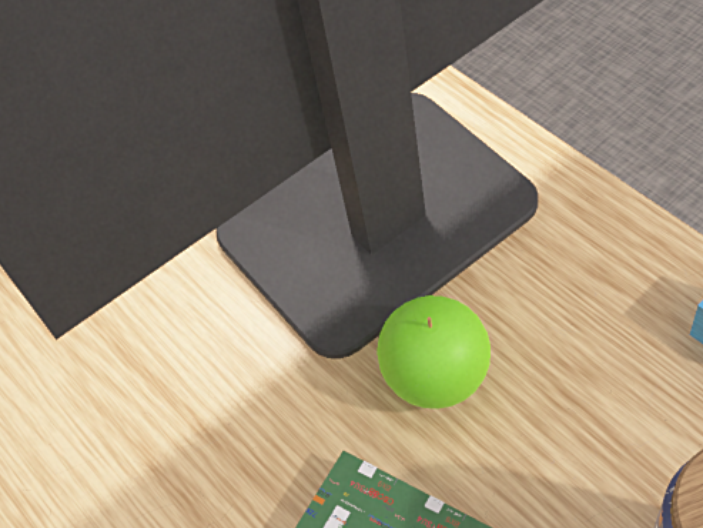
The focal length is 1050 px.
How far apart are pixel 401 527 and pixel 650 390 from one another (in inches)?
7.85

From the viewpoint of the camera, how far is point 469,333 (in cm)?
69.7

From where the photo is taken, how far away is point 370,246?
79.6 centimetres

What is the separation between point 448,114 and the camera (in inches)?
34.33

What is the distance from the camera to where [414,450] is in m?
0.726

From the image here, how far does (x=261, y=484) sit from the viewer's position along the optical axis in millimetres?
727

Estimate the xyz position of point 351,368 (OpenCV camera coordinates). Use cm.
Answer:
(0.0, 7.7, 76.6)

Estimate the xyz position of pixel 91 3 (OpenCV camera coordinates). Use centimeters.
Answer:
(-13.1, -13.1, 52.3)

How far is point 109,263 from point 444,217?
0.909ft

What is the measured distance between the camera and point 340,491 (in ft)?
2.281

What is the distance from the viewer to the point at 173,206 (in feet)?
2.174

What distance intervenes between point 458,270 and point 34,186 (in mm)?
337

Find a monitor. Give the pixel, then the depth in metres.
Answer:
[214,43], 0.595 metres

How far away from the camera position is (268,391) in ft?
2.510
